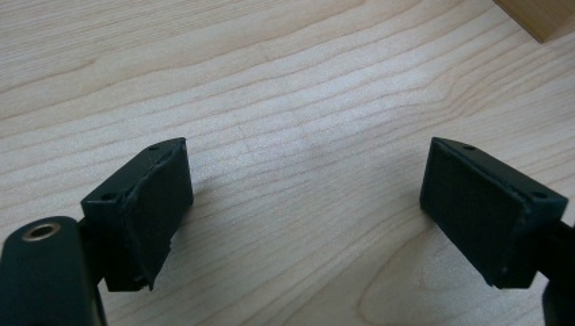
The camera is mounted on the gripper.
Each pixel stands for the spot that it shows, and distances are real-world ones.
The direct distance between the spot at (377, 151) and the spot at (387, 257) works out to 4 cm.
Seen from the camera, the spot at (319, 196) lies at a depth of 10 cm.
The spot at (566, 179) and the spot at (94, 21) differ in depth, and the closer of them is the spot at (566, 179).
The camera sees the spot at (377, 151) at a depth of 11 cm.
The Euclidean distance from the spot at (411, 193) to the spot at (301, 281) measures 5 cm.
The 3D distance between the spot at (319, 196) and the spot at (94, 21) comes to 13 cm.
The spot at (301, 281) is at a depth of 9 cm.
